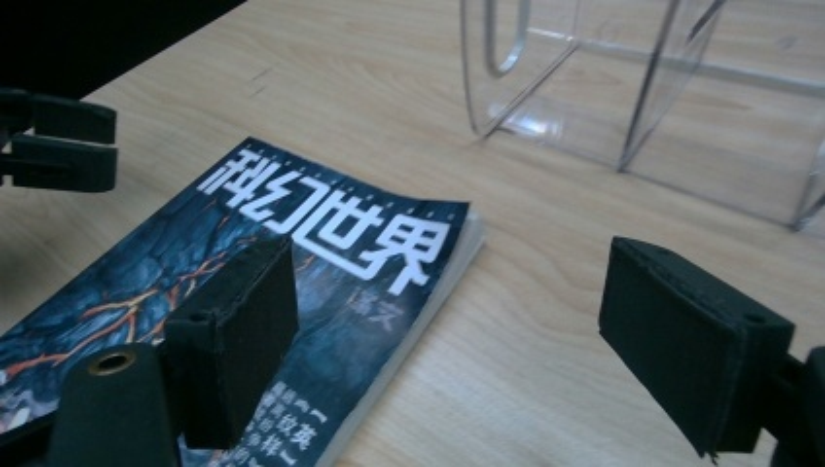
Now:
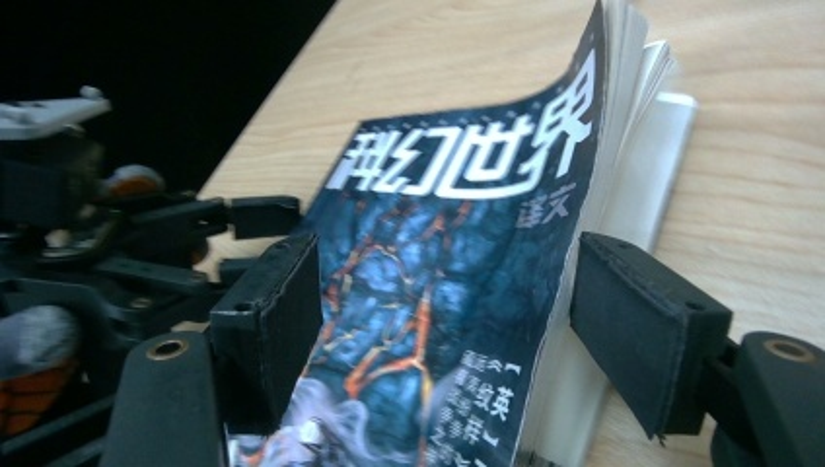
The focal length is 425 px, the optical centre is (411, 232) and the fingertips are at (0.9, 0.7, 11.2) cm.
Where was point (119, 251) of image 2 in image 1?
out of view
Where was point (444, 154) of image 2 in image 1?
[309, 205]
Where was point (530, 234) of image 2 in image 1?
[356, 319]
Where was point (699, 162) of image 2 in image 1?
[465, 288]
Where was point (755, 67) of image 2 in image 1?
[518, 237]
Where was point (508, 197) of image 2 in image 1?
[346, 271]
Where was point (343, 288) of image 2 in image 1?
[185, 292]
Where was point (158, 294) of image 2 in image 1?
out of view
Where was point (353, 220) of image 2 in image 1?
[214, 232]
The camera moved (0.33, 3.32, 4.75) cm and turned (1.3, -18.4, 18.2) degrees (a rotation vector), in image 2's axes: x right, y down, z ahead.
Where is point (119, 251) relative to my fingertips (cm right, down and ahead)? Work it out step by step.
Same point in image 1: out of view, so can't triangulate
Depth by eye ≈ 19.5 cm
Right of the camera ≈ -13.6 cm
Down from the camera ≈ 0.9 cm
Offset = (right, down, depth) - fingertips = (-13.6, 0.9, 19.5) - (0.9, 0.7, 11.2) = (-14.5, 0.2, 8.3) cm
If I closed now, would that point be between the fingertips? no
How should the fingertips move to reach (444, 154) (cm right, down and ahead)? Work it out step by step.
Same point in image 1: (309, 205)
Lens distortion: small
With the camera's turn undone = (309, 205) rotated by (-1.3, 18.4, -18.2) degrees = (444, 226)
Parallax in y = 226 - 154 = 72 px
Pixels from centre = 226 - 232 = -6 px
Depth = (focal length * move down - pixels from centre * move ahead) / parallax = (425 * 3.32 - (-6) * 4.75) / 72 = (1411 - (-28.5)) / 72 = 1439.5 / 72 = 20.0 cm
Right of the camera = (x - centre x) * depth / focal length = (444 - 411) * 20.0 / 425 = 1.6 cm
Down from the camera = (y - centre y) * depth / focal length = (154 - 232) * 20.0 / 425 = -3.7 cm
Offset = (right, down, depth) - fingertips = (1.6, -3.7, 20.0) - (0.9, 0.7, 11.2) = (0.7, -4.4, 8.8) cm
If I closed now, would that point be between the fingertips? no
